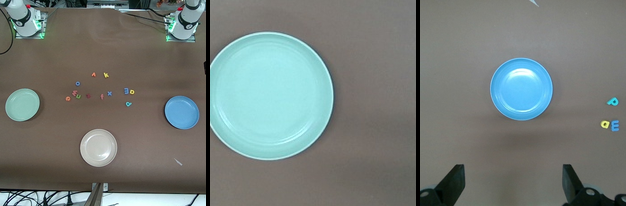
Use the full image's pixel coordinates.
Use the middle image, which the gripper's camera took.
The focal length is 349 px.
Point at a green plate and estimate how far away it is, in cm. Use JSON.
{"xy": [270, 95], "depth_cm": 54.9}
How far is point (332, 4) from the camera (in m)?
0.526
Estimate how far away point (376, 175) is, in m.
0.578
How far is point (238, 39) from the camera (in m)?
0.517
